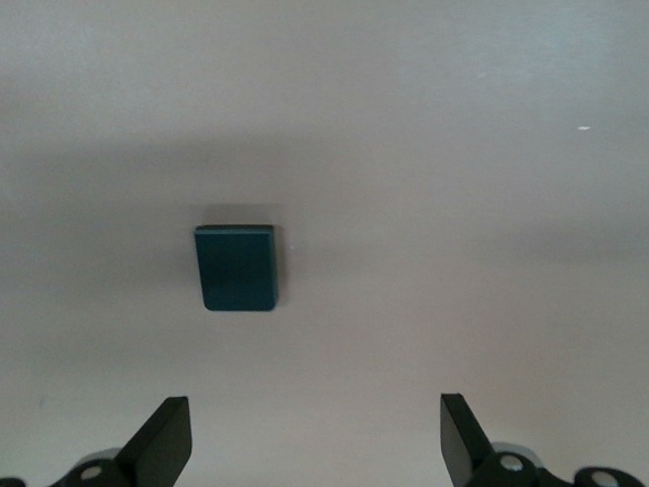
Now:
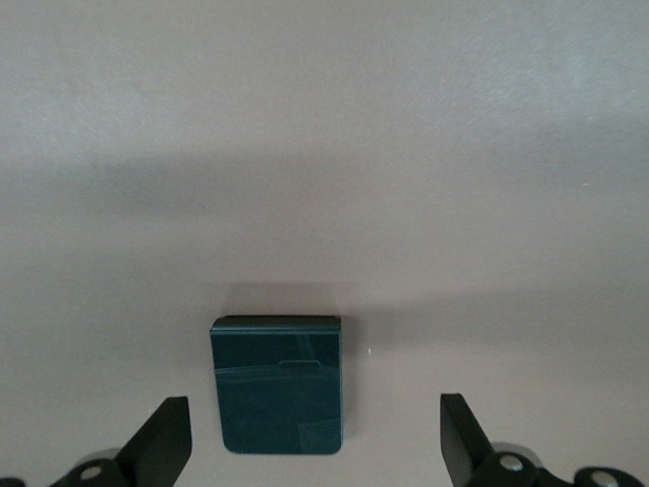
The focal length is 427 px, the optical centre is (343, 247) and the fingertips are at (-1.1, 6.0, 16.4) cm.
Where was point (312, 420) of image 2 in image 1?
[257, 289]
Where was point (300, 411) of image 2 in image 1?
[249, 283]
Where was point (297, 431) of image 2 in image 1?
[248, 296]
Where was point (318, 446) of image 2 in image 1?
[260, 306]
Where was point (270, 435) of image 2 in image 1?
[232, 298]
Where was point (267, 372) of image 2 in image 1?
[230, 258]
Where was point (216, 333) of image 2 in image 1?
[198, 233]
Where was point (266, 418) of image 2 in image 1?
[230, 287]
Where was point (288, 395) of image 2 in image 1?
[242, 273]
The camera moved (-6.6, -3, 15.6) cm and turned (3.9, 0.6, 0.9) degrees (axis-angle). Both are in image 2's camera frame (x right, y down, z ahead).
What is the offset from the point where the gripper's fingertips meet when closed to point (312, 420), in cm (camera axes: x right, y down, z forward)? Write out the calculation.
In image 1: (257, 289)
Lens distortion: small
With the camera's turn undone = (257, 289) rotated by (-3.9, -0.6, -0.9) degrees = (252, 320)
Parallax in y = 320 − 420 = -100 px
Pixels from centre = 320 − 247 = 73 px
Depth = (focal length × move down − pixels from centre × move ahead) / parallax = (427 × (-3) − 73 × 15.6) / (-100) = (-1281 − 1138.8) / (-100) = -2419.8 / (-100) = 24.2 cm
Right of the camera = (x − centre x) × depth / focal length = (312 − 343) × 24.2 / 427 = -1.8 cm
Down from the camera = (y − centre y) × depth / focal length = (420 − 247) × 24.2 / 427 = 9.8 cm
From the fingertips = (right, down, depth) − fingertips = (-1.8, 9.8, 24.2) − (-1.1, 6.0, 16.4) = (-0.7, 3.8, 7.8) cm
If I closed now, would that point be between the fingertips? no
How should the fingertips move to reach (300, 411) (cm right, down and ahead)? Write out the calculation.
In image 1: (249, 283)
Lens distortion: small
With the camera's turn undone = (249, 283) rotated by (-3.9, -0.6, -0.9) degrees = (244, 314)
Parallax in y = 314 − 411 = -97 px
Pixels from centre = 314 − 247 = 67 px
Depth = (focal length × move down − pixels from centre × move ahead) / parallax = (427 × (-3) − 67 × 15.6) / (-97) = (-1281 − 1045.2) / (-97) = -2326.2 / (-97) = 24.0 cm
Right of the camera = (x − centre x) × depth / focal length = (300 − 343) × 24.0 / 427 = -2.4 cm
Down from the camera = (y − centre y) × depth / focal length = (411 − 247) × 24.0 / 427 = 9.2 cm
From the fingertips = (right, down, depth) − fingertips = (-2.4, 9.2, 24.0) − (-1.1, 6.0, 16.4) = (-1.3, 3.2, 7.6) cm
If I closed now, would that point be between the fingertips? no
